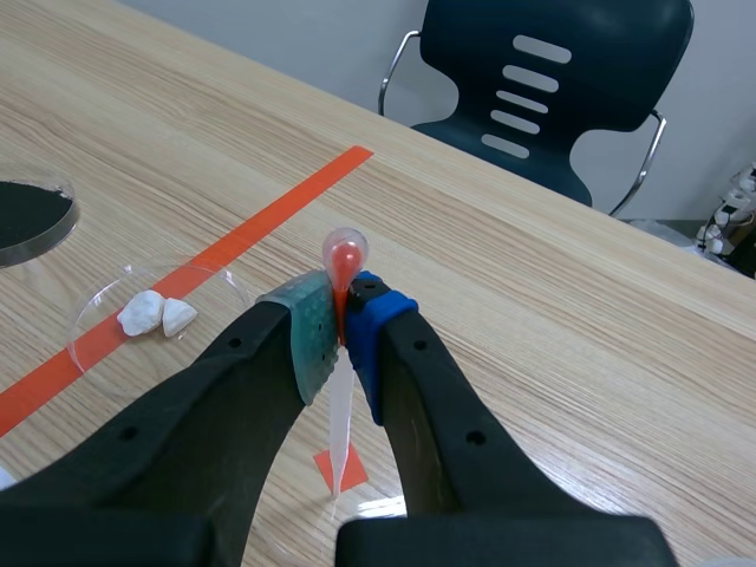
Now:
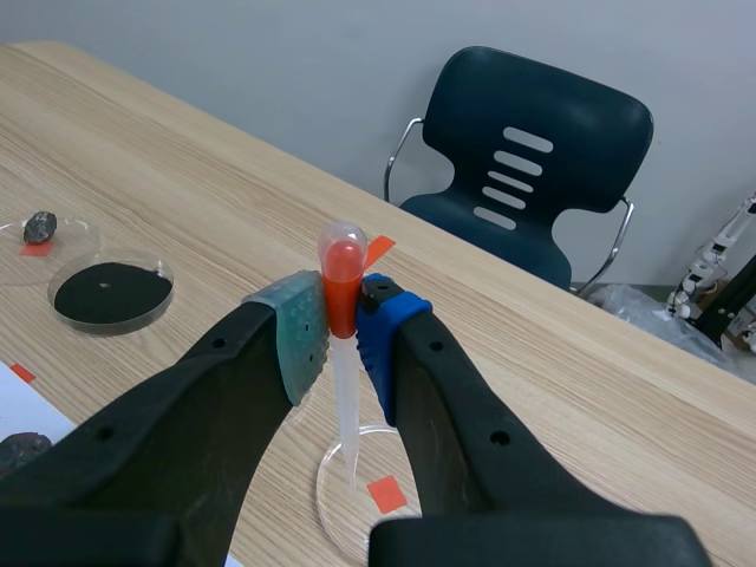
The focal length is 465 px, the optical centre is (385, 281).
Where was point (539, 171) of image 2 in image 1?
[555, 87]
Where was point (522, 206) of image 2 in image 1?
[536, 130]
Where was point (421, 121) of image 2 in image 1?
[417, 34]
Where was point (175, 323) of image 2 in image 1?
[75, 252]
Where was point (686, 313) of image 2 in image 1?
[718, 248]
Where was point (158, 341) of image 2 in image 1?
[49, 276]
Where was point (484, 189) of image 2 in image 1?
[493, 113]
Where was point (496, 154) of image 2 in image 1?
[505, 69]
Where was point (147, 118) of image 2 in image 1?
[73, 20]
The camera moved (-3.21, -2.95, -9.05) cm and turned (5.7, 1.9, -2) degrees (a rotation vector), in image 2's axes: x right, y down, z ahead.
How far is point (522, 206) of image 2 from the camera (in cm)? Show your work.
Match in image 1: (536, 130)
Lens distortion: small
Without the rotation = (536, 130) rotated by (-5.7, -1.9, 2) degrees = (520, 186)
Disparity in y = 186 - 206 = -20 px
Pixels from centre = 186 - 281 = -95 px
Depth = (focal length * move down - pixels from centre * move ahead) / disparity = (465 * (-2.95) - (-95) * (-9.05)) / (-20) = (-1371.75 - 859.75) / (-20) = -2231.5 / (-20) = 111.6 cm
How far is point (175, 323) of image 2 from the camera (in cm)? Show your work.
Match in image 1: (75, 252)
Lens distortion: small
Without the rotation = (75, 252) rotated by (-5.7, -1.9, 2) degrees = (53, 287)
Disparity in x = 53 - 175 = -122 px
Pixels from centre = 53 - 385 = -332 px
Depth = (focal length * move right - pixels from centre * move ahead) / disparity = (465 * (-3.21) - (-332) * (-9.05)) / (-122) = (-1492.65 - 3004.6) / (-122) = -4497.25 / (-122) = 36.9 cm
